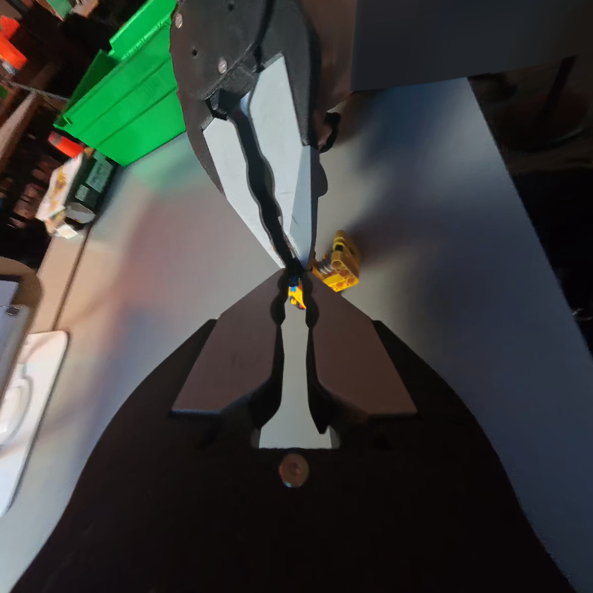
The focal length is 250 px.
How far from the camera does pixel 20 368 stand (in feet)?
1.291

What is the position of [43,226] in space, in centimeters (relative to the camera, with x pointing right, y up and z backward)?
(-179.9, 50.0, -177.0)

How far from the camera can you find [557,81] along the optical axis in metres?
0.778

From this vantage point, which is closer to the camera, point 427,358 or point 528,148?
point 427,358

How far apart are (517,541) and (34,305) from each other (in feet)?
1.500

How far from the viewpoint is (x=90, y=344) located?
32.8 centimetres

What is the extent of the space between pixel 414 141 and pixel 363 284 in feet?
0.414

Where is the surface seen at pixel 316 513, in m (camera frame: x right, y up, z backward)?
(0.004, -0.038, -0.044)

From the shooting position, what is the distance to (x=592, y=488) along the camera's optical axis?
0.102m

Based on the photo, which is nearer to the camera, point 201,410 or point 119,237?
point 201,410

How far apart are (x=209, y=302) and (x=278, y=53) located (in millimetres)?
195

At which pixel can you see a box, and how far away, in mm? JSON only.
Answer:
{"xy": [70, 192], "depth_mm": 435}

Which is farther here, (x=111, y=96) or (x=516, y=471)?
(x=111, y=96)

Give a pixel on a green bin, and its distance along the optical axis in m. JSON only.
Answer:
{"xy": [128, 96], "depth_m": 0.353}

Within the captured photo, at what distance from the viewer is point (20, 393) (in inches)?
14.09

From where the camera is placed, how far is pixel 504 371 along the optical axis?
0.128m

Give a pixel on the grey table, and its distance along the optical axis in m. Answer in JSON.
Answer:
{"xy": [433, 224], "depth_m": 0.170}

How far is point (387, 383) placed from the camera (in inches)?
2.83

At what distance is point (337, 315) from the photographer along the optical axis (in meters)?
0.098

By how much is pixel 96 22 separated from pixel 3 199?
1.904m
